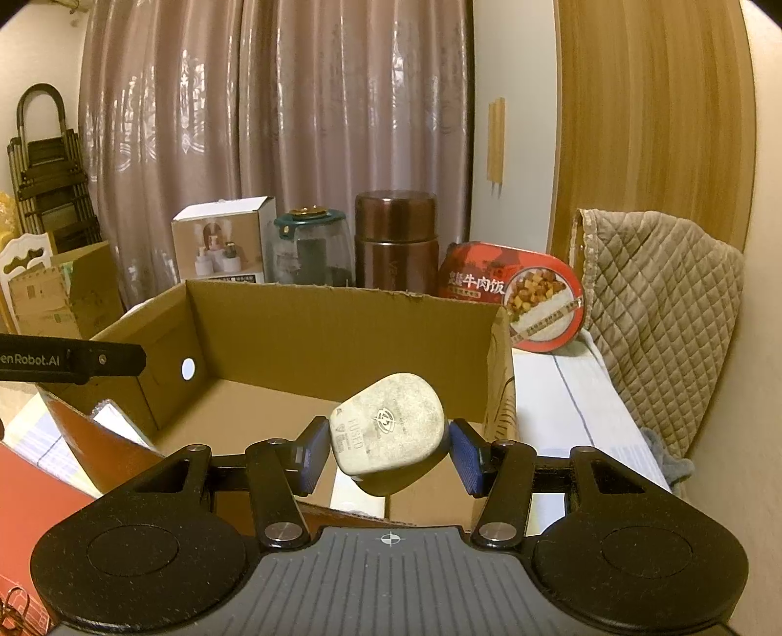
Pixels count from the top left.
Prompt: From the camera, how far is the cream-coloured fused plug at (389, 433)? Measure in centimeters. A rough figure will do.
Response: 13

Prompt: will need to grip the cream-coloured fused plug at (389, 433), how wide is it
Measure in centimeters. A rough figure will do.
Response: 4

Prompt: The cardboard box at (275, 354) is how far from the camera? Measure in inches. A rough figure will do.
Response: 14

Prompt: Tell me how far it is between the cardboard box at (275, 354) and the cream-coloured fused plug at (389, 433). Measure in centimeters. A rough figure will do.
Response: 27

